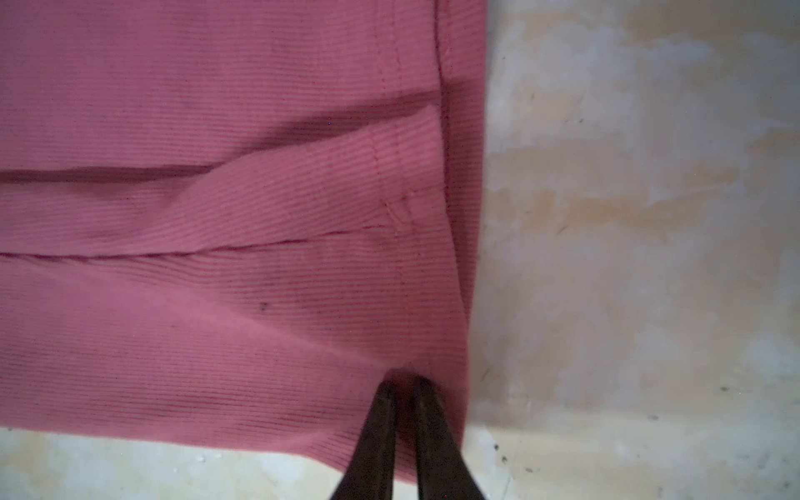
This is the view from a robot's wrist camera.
How far does the cloth located at (243, 153) sit to either side of the jaws? I need it in cm. Leave out the unit. Positive means right.
-5.3
How deep is the cloth located at (243, 153) relative to the fingertips, in the gripper's pointing direction? I need it in cm. Leave out the unit.
3.2
Find the gripper-frame vertical offset from the pointing axis to the cloth located at (243, 153). I need it in cm. Leave out the unit. Count down as positive.
-7.2
